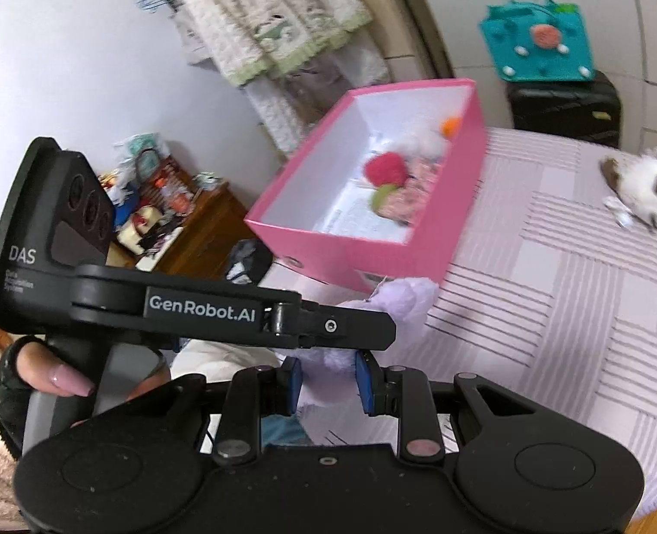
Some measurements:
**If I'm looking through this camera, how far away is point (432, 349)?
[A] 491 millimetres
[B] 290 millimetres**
B

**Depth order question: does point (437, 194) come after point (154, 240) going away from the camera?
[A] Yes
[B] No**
B

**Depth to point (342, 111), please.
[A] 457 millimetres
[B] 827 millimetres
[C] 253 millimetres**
A

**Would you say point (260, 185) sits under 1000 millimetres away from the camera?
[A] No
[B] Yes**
A

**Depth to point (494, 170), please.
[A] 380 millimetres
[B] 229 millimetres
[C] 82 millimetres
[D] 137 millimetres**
A

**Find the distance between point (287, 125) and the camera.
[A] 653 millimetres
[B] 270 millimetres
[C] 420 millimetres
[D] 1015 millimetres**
D

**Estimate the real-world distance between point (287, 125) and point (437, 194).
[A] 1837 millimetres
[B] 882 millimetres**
B

